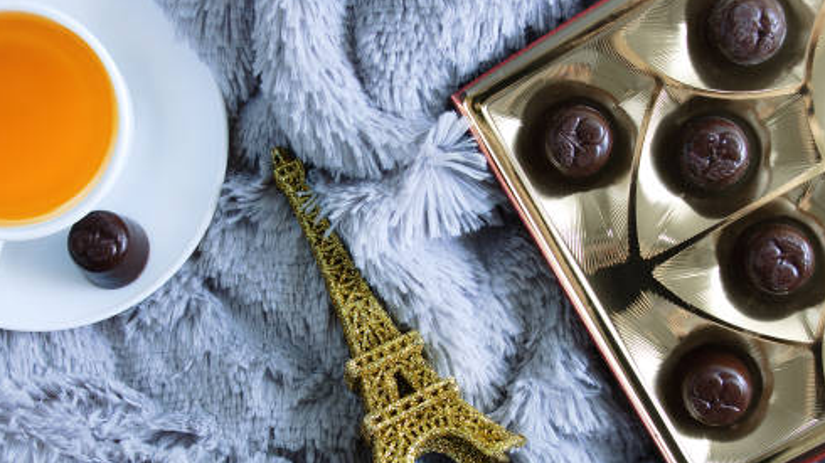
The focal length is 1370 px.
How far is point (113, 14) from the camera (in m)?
0.525
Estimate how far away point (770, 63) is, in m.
0.533
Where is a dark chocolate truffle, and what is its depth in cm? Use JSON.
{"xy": [746, 26], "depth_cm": 51.9}
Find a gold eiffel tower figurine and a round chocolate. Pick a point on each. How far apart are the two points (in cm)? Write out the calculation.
Gold eiffel tower figurine: at (391, 371), depth ≈ 53.8 cm
Round chocolate: at (108, 248), depth ≈ 51.4 cm
Offset across the image ≈ 11.6 cm
Depth offset = 53.8 - 51.4 = 2.4 cm
Distance = √(offset across the image² + depth offset²) = √(11.6² + 2.4²) = 11.8 cm
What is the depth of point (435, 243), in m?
0.549
